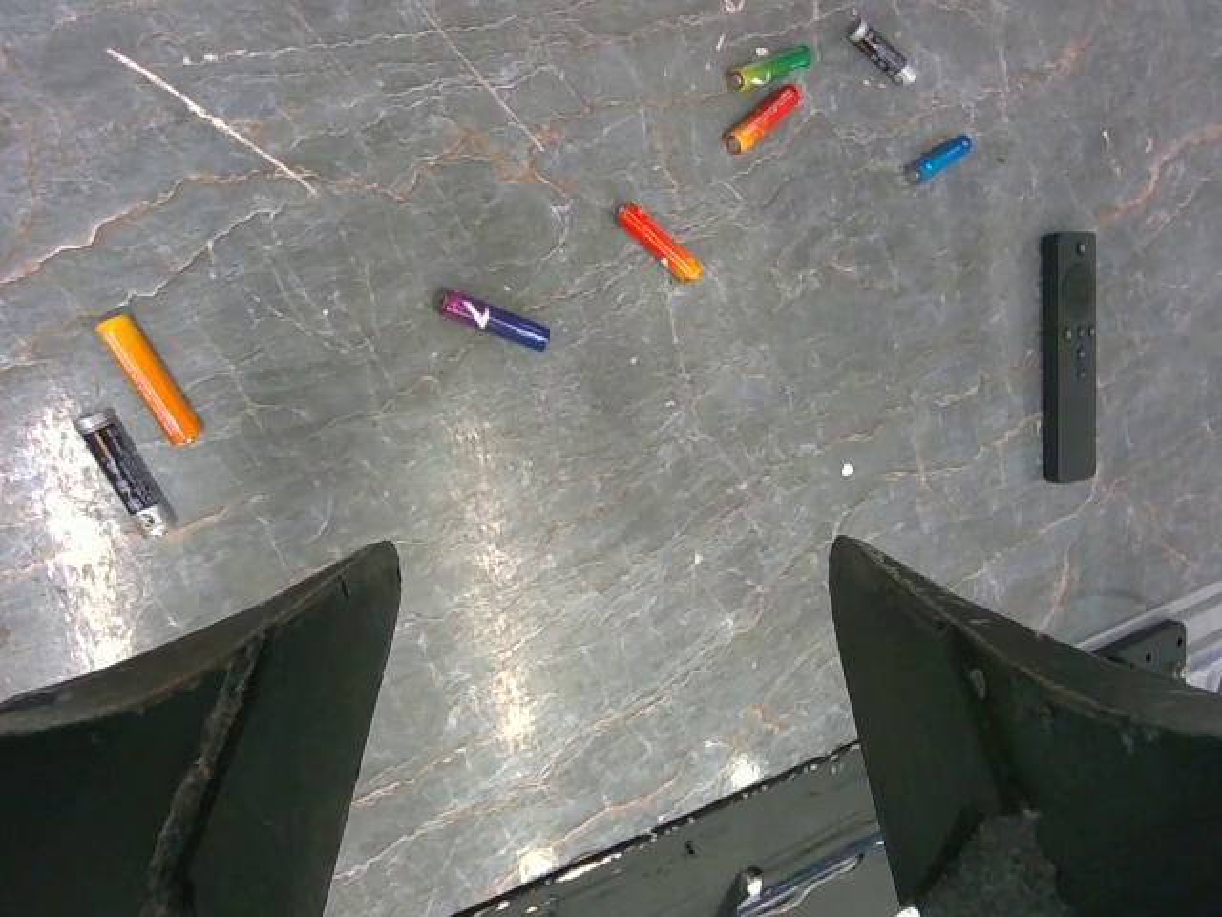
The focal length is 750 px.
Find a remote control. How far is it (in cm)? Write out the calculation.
Pixel: (1068, 356)
Opposite edges: (1069, 232), (1069, 482)
Size in the image = 482 - 232 = 250 px
Physical size ≈ 15.0 cm
Distance = focal length * physical size / size in the image = 750 * 15.0 / 250 = 45.0 cm
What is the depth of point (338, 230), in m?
0.27
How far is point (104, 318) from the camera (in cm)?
23.6
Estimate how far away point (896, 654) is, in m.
0.11
